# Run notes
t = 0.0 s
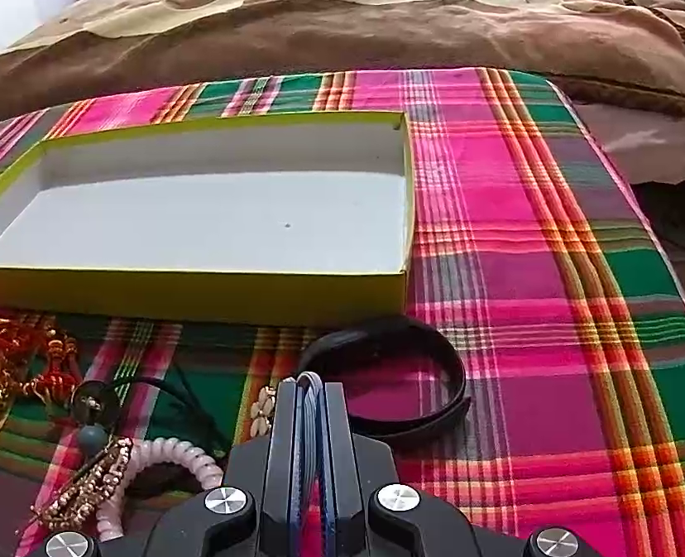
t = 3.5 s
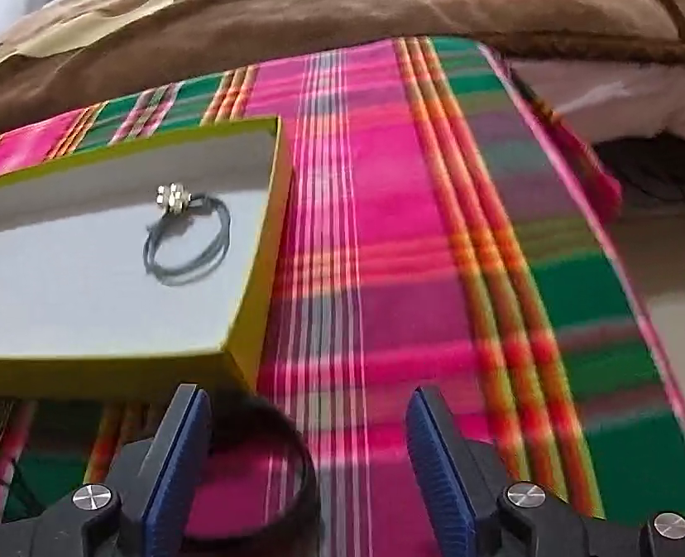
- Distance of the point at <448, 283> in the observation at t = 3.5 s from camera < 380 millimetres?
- yes
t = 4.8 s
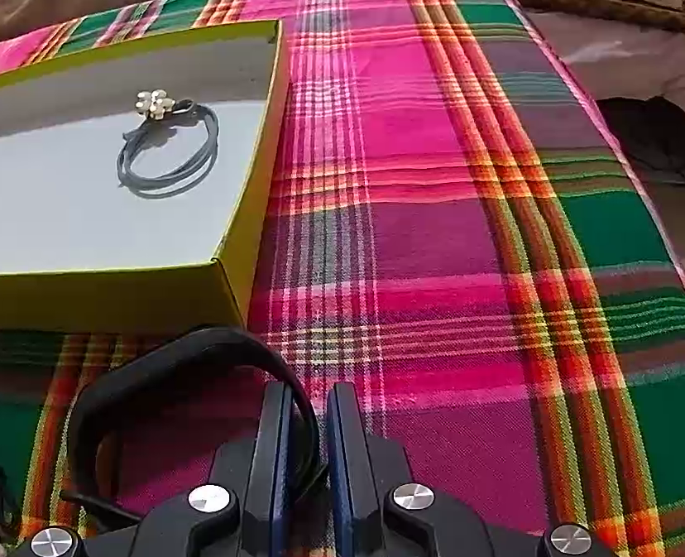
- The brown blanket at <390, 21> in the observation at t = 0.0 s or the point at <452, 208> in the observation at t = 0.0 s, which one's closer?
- the point at <452, 208> in the observation at t = 0.0 s
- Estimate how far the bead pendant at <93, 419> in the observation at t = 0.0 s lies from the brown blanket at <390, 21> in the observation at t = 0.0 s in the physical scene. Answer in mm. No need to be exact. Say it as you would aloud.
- seven hundred ninety-nine millimetres
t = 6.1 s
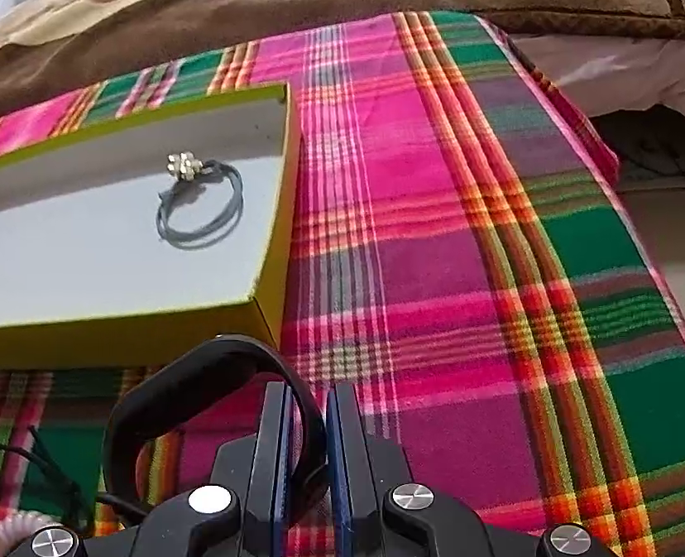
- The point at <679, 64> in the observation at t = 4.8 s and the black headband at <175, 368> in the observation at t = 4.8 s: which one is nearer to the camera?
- the black headband at <175, 368> in the observation at t = 4.8 s
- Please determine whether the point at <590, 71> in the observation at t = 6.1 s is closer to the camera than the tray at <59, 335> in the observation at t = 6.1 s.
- no
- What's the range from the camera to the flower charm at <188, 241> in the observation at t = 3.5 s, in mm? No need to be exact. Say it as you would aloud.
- two hundred forty-one millimetres
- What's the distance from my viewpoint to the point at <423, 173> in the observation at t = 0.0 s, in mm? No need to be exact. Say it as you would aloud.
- three hundred thirteen millimetres
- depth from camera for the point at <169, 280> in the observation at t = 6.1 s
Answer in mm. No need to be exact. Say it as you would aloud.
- two hundred eleven millimetres
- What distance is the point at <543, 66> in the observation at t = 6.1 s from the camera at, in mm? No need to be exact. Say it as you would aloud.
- six hundred fifty-four millimetres
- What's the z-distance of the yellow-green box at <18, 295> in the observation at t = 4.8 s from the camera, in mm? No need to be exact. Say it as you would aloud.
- one hundred thirty-one millimetres
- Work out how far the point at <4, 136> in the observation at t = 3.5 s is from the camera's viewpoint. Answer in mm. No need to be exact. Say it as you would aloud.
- four hundred sixteen millimetres
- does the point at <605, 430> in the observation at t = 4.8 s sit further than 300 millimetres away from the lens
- no
